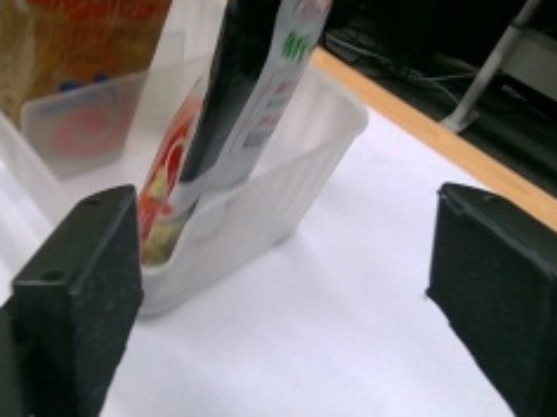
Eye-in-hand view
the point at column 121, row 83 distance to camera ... 26.8 centimetres
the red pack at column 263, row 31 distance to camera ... 14.2 centimetres
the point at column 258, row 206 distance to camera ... 23.2 centimetres
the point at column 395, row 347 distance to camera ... 28.4 centimetres
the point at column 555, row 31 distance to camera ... 173.3 centimetres
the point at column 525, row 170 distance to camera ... 173.5 centimetres
